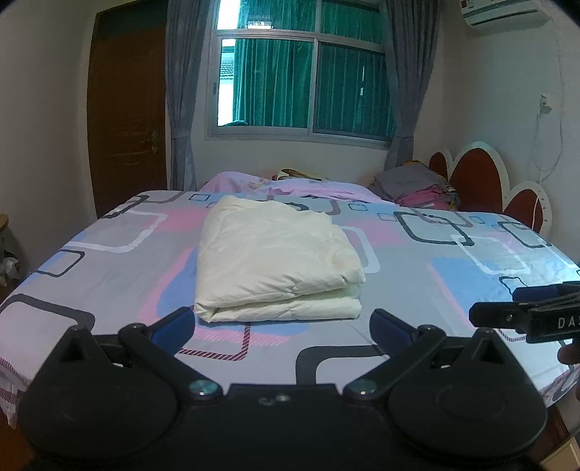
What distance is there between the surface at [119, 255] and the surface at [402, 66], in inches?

89.8 in.

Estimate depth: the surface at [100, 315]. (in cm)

33.9 cm.

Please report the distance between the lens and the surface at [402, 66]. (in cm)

168.1 cm.

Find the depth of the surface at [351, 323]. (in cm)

38.3 cm.

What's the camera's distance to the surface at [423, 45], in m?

1.601 m.

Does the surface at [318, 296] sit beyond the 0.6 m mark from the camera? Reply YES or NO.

NO.

